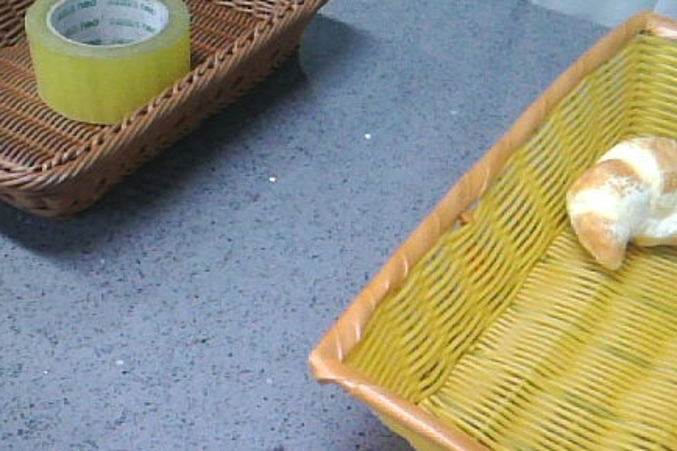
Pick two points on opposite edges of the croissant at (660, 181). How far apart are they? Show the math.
Physical span ≈ 6.0 cm
Endpoints: (658, 244), (663, 137)
Span in the image = √((663 - 658)² + (244 - 137)²) = 107 px
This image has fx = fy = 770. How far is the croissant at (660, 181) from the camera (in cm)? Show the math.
Distance from the camera = focal length × physical span / span in the image = 770 × 6.0 / 107 = 43.2 cm
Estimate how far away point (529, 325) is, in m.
0.411
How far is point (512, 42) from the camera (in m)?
0.631
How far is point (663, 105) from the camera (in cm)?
51.1
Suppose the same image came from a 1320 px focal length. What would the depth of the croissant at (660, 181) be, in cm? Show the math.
Distance from the camera = focal length × physical span / span in the image = 1320 × 6.0 / 107 = 74.0 cm
